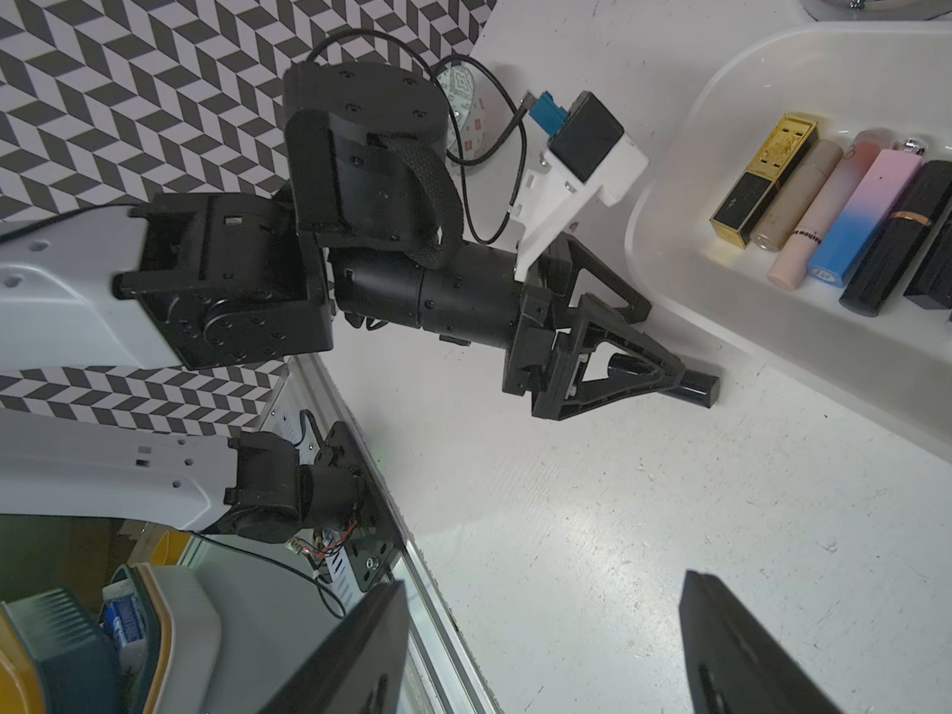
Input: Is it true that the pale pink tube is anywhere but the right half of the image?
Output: no
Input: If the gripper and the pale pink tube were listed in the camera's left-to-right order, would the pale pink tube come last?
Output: yes
